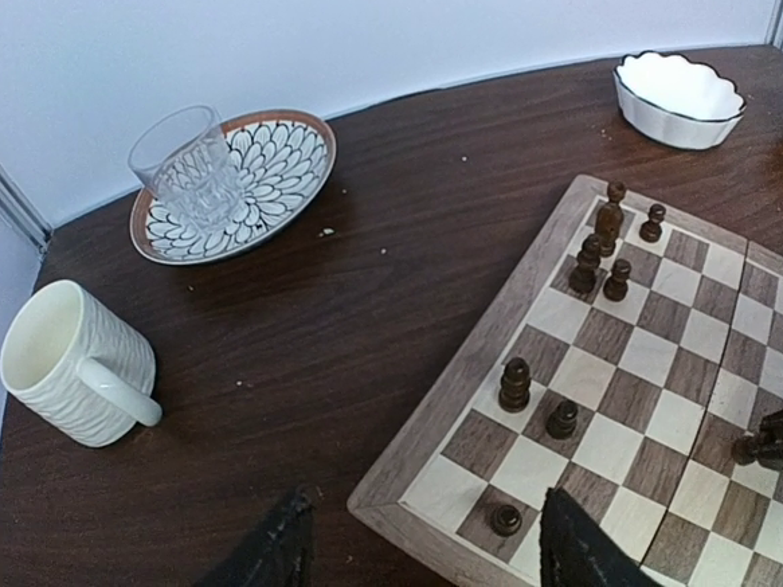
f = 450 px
The left/right displacement of the lone pawn at 505,520 relative to the tool tip is 3.6 centimetres to the right.
The forward distance from the fingertips along the tool axis to the lone pawn at 505,520 is 6.3 centimetres.
